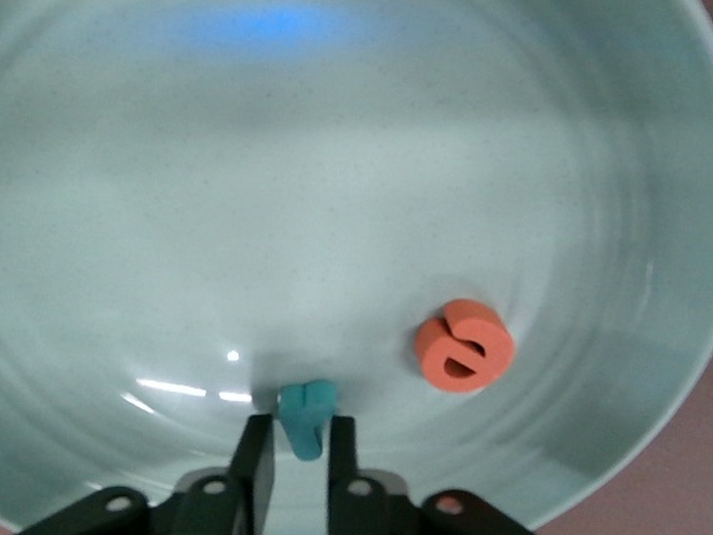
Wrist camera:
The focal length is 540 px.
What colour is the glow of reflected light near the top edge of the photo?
The reflected glow near the top edge is bright blue.
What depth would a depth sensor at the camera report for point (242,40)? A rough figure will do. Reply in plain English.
10 cm.
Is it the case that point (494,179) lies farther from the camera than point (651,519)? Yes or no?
No.
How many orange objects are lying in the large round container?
One
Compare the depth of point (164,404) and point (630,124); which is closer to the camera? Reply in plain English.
Point (630,124) is nearer the lens.
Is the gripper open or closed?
Open
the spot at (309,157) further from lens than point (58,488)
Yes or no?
No.
